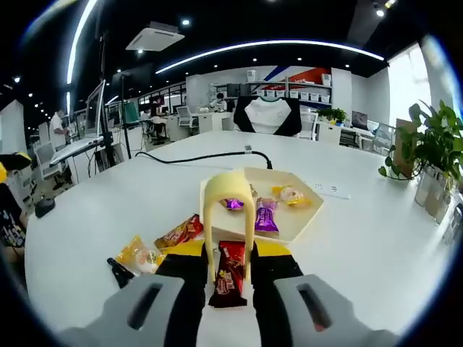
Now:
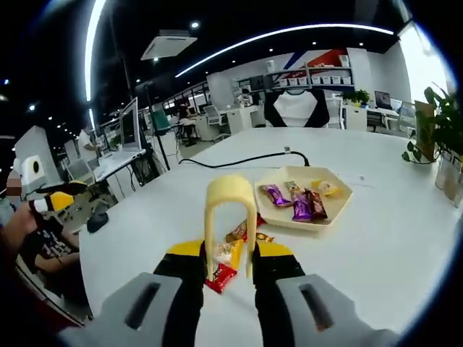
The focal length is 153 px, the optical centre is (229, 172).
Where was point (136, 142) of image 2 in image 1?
[95, 128]
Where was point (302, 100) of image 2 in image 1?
[275, 107]
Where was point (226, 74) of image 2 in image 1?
[205, 77]
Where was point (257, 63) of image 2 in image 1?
[238, 71]
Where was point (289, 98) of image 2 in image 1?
[261, 104]
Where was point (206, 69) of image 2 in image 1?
[187, 69]
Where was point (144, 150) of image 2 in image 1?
[101, 137]
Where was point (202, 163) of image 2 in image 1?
[156, 157]
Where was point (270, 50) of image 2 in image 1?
[254, 60]
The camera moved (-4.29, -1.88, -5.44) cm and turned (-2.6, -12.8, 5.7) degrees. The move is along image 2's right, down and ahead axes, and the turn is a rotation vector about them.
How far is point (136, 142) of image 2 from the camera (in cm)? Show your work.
Same point in image 1: (95, 128)
Lens distortion: too large to triangulate
Depth ≈ 58.9 cm
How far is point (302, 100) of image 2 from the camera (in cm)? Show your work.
Same point in image 1: (275, 107)
Lens distortion: too large to triangulate
Depth ≈ 88.2 cm
